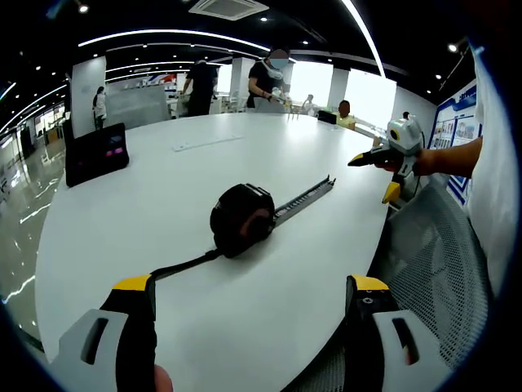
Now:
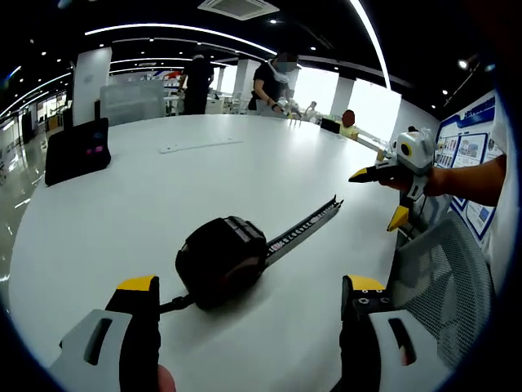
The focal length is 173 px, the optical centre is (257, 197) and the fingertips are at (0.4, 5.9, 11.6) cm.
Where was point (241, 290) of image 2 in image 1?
[256, 243]
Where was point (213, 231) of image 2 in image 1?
[235, 193]
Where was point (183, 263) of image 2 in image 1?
[216, 218]
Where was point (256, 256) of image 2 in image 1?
[267, 209]
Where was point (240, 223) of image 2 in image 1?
[254, 186]
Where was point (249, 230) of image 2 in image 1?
[261, 191]
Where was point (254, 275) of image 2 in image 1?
[266, 229]
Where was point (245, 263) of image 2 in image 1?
[260, 213]
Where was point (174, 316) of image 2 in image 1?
[206, 266]
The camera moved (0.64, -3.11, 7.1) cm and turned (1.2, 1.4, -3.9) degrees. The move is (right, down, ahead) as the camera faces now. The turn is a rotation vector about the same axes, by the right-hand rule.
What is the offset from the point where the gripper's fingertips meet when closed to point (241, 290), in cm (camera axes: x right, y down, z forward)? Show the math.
Match in image 1: (256, 243)
Lens distortion: too large to triangulate
Depth by eye ~ 16.8 cm
Right of the camera ~ -1.8 cm
Down from the camera ~ 10.1 cm
Offset = (right, down, depth) - fingertips = (-1.8, 10.1, 16.8) - (0.4, 5.9, 11.6) = (-2.2, 4.2, 5.2) cm
Between the fingers? no
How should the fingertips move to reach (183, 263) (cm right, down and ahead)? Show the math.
Match in image 1: (216, 218)
Lens distortion: too large to triangulate
Depth by eye ~ 12.4 cm
Right of the camera ~ -6.0 cm
Down from the camera ~ 5.4 cm
Offset = (right, down, depth) - fingertips = (-6.0, 5.4, 12.4) - (0.4, 5.9, 11.6) = (-6.4, -0.5, 0.8) cm
Between the fingers? no
